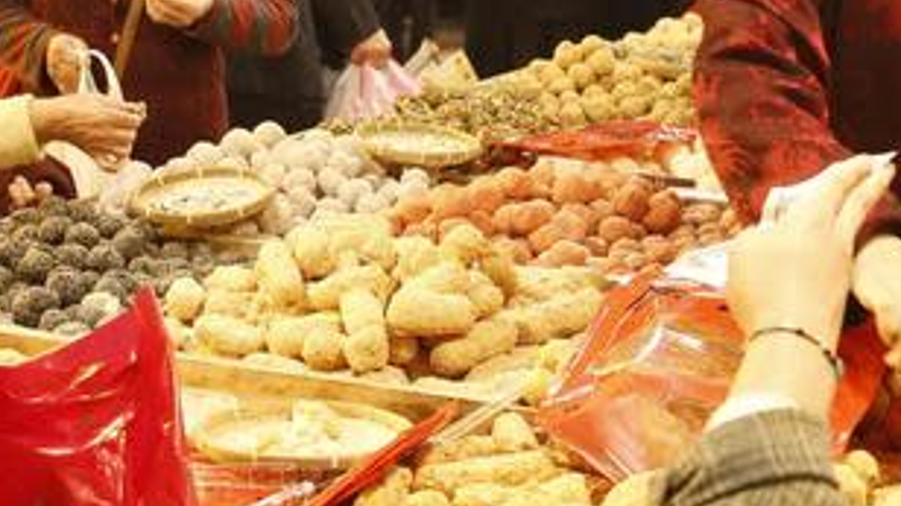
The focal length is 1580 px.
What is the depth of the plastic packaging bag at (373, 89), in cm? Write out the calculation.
Endpoints: (329, 95), (418, 88)
Actual span ≈ 30.0 cm
Span in pixels = √((418 − 329)² + (95 − 88)²) = 89 px
Depth = focal length × actual span ÷ span in pixels = 1580 × 30.0 ÷ 89 = 532.6 cm
